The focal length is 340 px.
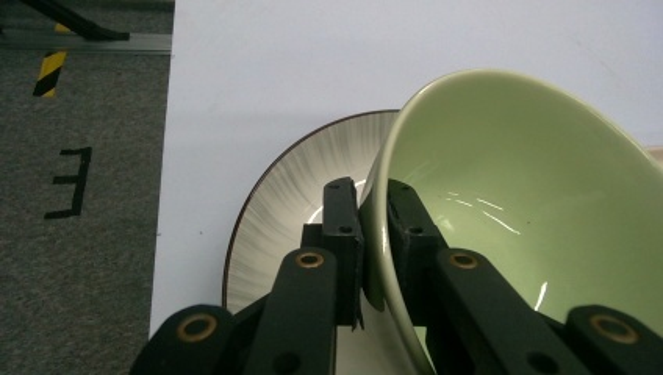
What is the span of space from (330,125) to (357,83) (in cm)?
8.2

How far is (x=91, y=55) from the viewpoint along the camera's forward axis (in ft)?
3.296

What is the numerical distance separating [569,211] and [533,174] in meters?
0.019

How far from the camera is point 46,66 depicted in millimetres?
956

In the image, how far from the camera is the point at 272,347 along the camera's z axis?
0.050 meters

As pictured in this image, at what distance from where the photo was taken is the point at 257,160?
0.188 metres

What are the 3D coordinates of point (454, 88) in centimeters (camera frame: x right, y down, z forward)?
(3.5, -2.9, 9.7)

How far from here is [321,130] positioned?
16.4cm

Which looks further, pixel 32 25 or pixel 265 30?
pixel 32 25

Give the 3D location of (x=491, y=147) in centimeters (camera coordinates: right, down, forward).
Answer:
(6.2, -1.6, 13.1)

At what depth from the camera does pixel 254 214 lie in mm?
140

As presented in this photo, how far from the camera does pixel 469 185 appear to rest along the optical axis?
150mm

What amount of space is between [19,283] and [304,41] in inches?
31.29

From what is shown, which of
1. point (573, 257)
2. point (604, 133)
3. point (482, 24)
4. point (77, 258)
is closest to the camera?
point (604, 133)

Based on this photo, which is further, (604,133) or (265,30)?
(265,30)

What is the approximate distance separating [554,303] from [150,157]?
0.919m

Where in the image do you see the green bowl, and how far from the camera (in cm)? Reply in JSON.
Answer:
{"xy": [530, 203], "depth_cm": 14.1}

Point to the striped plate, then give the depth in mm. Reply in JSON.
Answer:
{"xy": [282, 203], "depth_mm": 155}

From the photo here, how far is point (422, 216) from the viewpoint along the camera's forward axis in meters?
0.080
